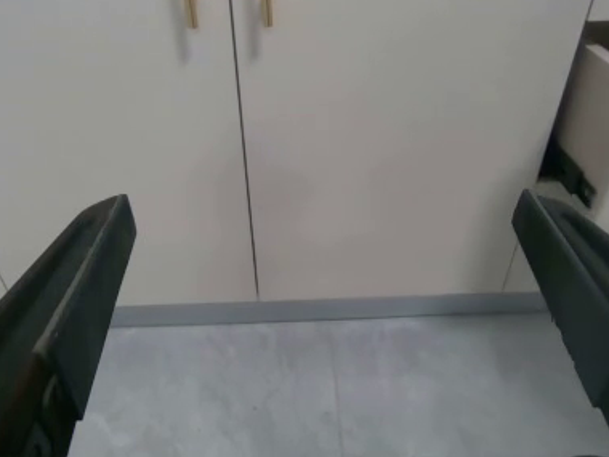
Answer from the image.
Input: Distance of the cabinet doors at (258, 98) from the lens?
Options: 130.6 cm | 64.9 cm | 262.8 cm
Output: 64.9 cm
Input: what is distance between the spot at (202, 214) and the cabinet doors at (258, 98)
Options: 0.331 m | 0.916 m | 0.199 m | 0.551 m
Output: 0.199 m
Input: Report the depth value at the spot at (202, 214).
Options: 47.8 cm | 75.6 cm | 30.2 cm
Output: 75.6 cm
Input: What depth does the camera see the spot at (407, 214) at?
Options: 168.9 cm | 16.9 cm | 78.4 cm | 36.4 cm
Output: 78.4 cm
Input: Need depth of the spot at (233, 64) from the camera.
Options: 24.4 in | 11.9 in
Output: 24.4 in
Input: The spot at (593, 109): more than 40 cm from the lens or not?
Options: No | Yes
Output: Yes
